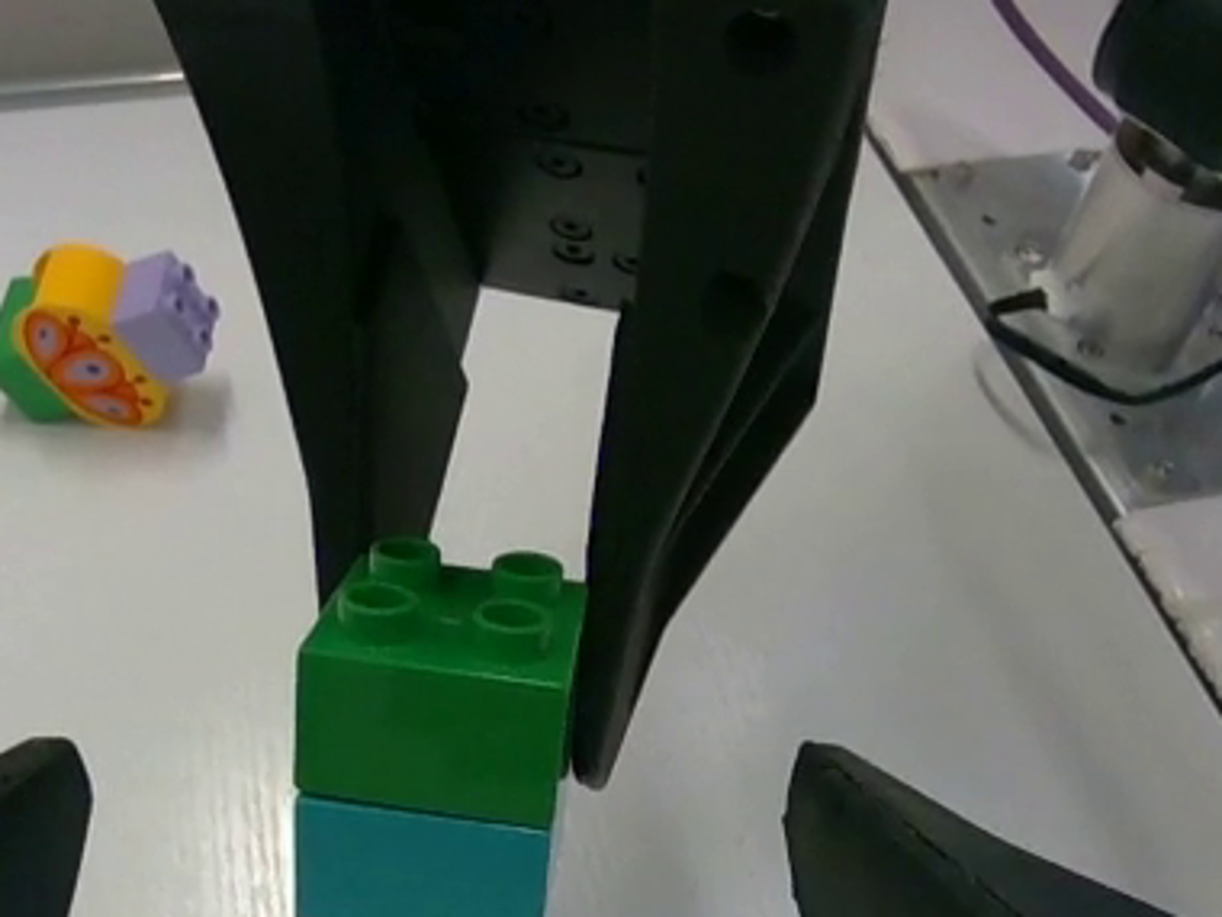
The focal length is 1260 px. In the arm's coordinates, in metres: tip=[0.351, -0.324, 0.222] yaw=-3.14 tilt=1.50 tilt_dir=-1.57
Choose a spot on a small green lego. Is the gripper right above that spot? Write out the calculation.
Small green lego: at (438, 667)
Where the gripper would land: (429, 817)
Offset right in the picture: about 0.001 m
Offset up in the picture: about 0.013 m
Picture right, in the arm's axes = (cos(yaw), sin(yaw)) = (cos(-3.14), sin(-3.14)) = (-1.000, -0.002)
Picture up, in the arm's axes = (-sin(yaw), cos(yaw)) = (0.002, -1.000)
Move = offset right * picture right + offset up * picture up = 0.001 * (-1.000, -0.002) + 0.013 * (0.002, -1.000) = (-0.001, -0.013) m
New position = tip + move = (0.351, -0.324) + (-0.001, -0.013) = (0.350, -0.337) m
Distance to move = sqrt((-0.001)^2 + (-0.013)^2) = 0.013 m
Lined up (within 0.02 m)? 0.013 < 0.02, so yes
